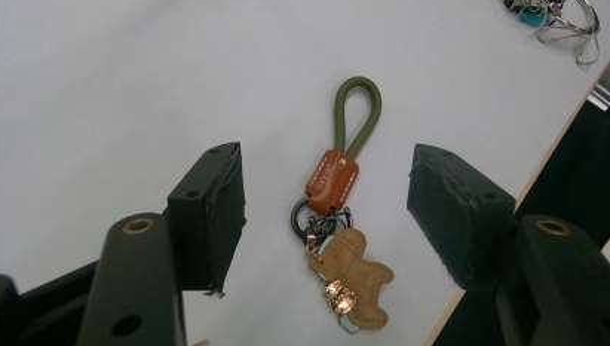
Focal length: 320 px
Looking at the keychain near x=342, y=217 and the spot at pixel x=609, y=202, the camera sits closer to the keychain near x=342, y=217.
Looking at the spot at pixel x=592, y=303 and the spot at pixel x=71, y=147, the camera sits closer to the spot at pixel x=592, y=303.
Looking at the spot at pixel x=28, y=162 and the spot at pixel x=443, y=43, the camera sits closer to the spot at pixel x=28, y=162.
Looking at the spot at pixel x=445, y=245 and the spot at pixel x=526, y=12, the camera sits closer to the spot at pixel x=445, y=245.
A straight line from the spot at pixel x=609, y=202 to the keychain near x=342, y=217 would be 12.4 in long.
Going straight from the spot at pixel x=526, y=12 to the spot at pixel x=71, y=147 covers 14.6 in.
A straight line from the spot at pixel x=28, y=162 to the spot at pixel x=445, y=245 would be 8.8 in long.
